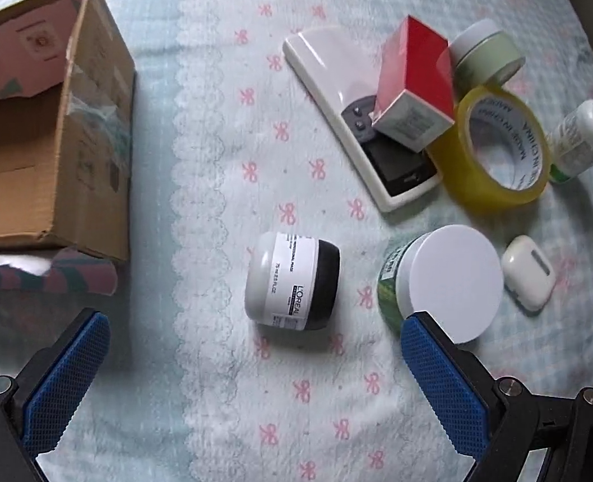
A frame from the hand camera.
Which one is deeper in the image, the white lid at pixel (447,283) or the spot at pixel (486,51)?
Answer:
The spot at pixel (486,51) is the farther one.
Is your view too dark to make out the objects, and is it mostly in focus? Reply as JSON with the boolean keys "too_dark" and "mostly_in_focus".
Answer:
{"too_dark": false, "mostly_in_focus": true}
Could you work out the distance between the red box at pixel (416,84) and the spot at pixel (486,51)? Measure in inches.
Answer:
I'd say 3.3 inches.
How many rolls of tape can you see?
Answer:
I can see one roll of tape.
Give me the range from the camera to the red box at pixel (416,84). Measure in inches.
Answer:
Estimated at 7.6 inches.
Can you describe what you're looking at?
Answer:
I'm looking down between two blue-padded gripper fingers at a patterned cloth with a L'Oréal container in the middle, a cardboard box on the left, and a remote control, a red box, yellow tape and some jars on the right.
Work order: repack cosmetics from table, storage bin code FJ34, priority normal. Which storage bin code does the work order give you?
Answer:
The storage bin code is FJ34.
